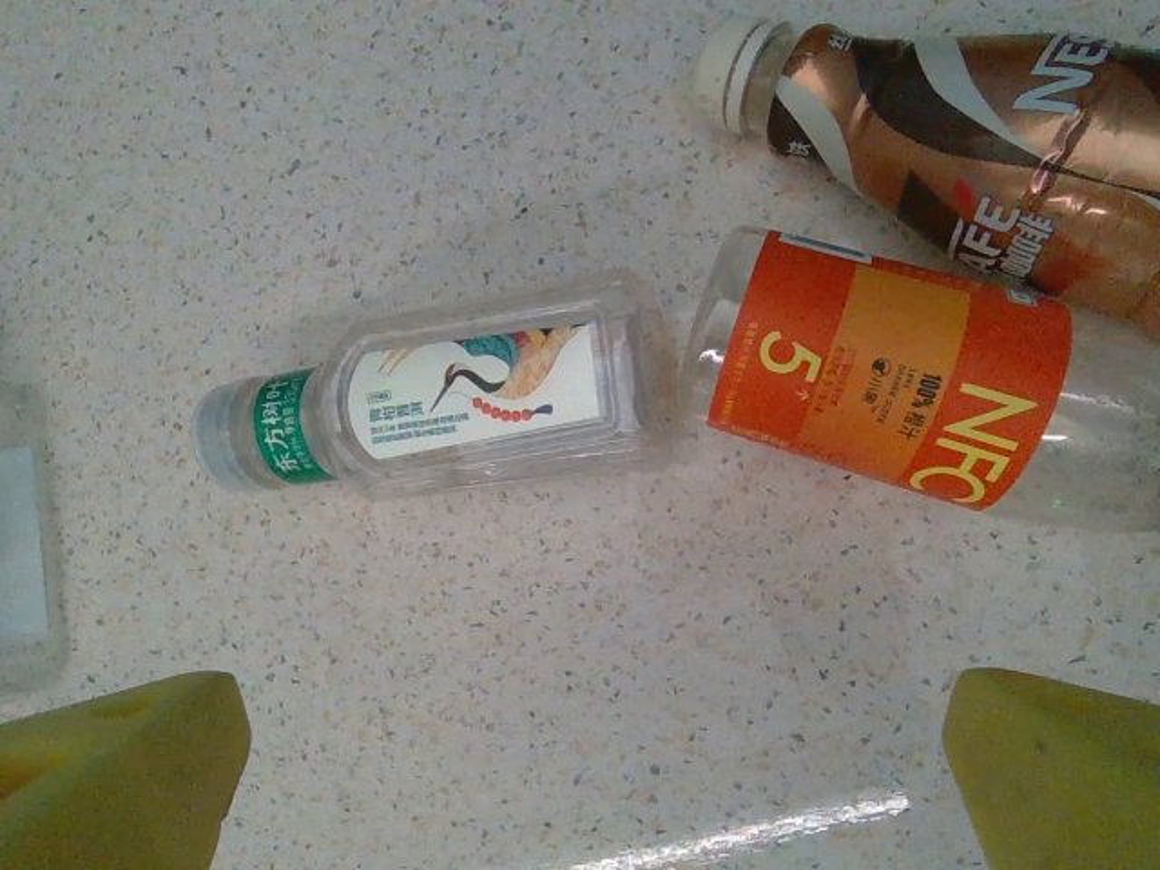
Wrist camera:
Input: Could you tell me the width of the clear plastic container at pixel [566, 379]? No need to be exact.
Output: 52 mm
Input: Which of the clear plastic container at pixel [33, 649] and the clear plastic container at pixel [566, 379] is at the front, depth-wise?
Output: The clear plastic container at pixel [566, 379]
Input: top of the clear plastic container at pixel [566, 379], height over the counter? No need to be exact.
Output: 60 mm
